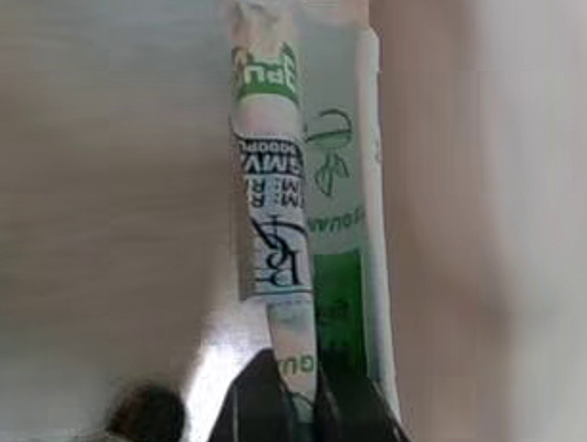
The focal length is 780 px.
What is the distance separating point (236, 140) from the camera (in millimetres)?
110

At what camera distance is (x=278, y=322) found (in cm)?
9.8

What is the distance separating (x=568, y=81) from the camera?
205 millimetres

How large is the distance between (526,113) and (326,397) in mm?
136

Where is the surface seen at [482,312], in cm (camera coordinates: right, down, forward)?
(4.9, 2.4, 20.8)

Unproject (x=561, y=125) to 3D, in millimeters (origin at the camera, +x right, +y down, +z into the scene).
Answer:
(67, -24, 205)

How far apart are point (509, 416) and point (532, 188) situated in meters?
0.06

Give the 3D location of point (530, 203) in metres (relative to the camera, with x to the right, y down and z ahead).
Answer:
(0.059, -0.004, 0.203)

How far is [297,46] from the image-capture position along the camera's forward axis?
0.12 m

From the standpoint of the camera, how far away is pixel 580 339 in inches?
7.92

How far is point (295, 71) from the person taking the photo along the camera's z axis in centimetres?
11.5

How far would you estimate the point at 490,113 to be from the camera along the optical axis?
0.677 ft

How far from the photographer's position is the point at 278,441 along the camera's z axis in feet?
0.26

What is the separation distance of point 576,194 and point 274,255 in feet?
0.41

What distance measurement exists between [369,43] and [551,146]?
0.327 ft

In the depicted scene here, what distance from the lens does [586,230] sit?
20.3cm
